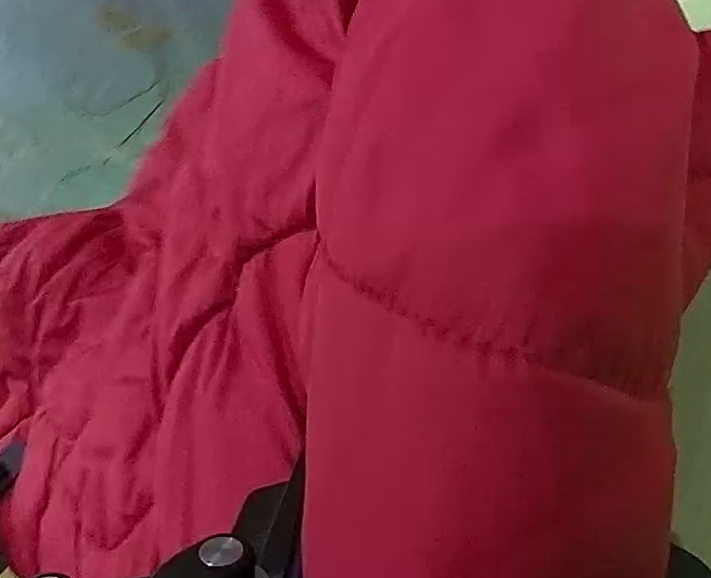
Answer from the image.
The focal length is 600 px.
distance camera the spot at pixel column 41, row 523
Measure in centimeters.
It's 29.4 cm away.
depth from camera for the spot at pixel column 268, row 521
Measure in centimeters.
Approximately 9.0 cm.
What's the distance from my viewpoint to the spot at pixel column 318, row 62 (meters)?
The depth is 0.148 m.
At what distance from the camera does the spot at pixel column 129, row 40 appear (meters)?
It's 0.435 m away.
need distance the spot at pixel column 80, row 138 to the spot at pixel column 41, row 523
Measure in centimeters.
Looks like 40.0 cm.
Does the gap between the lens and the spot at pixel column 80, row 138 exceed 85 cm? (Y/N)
N
